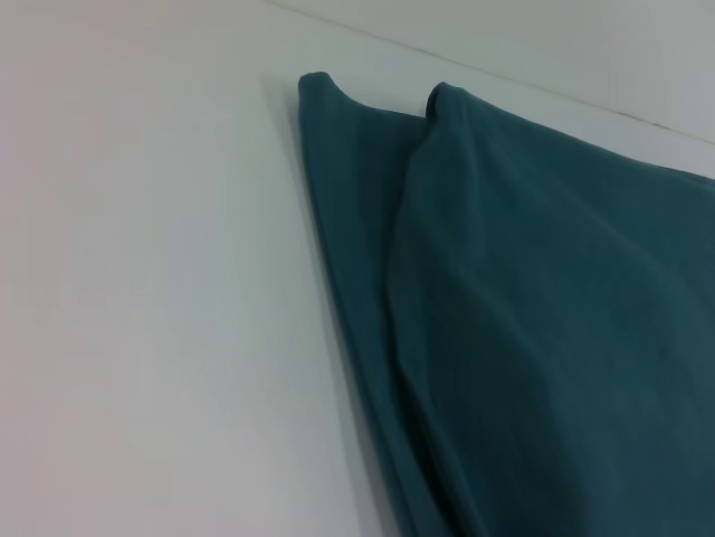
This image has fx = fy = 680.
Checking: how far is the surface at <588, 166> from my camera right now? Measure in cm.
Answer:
35.8cm.
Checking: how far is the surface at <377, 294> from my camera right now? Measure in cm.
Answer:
24.5cm.
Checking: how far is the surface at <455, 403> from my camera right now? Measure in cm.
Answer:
22.9cm.
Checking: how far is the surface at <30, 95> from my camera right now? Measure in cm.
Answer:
23.1cm.
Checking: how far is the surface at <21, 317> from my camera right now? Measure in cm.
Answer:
18.7cm.
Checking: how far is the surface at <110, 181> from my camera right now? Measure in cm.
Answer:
22.5cm.
